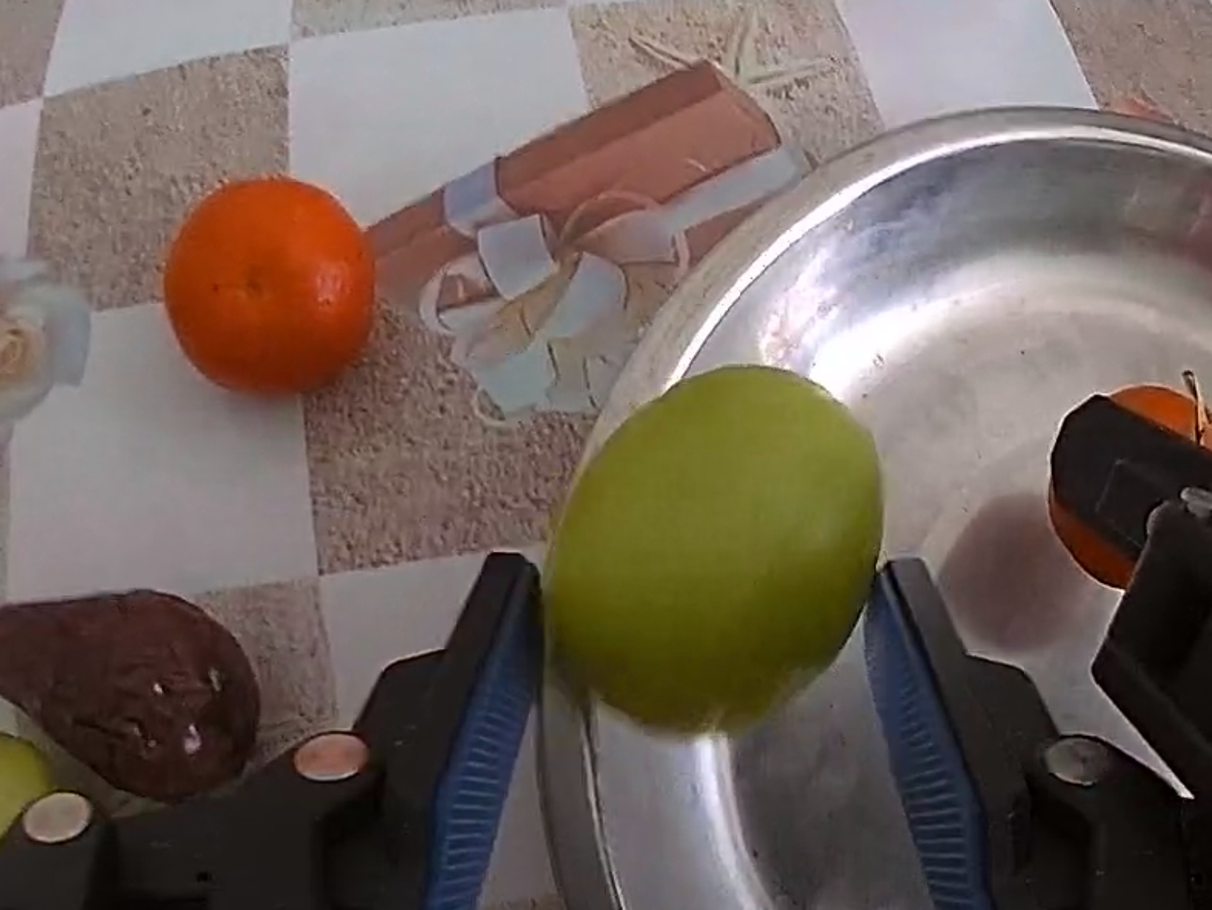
teleop here, will the green fruit near (717, 540) fit between the pads at 20 mm open? (Y/N) Answer: N
The green fruit near (717, 540) or the steel bowl, farther from camera? Answer in a sentence. Answer: For the green fruit near (717, 540) versus the steel bowl, the deeper object is the steel bowl.
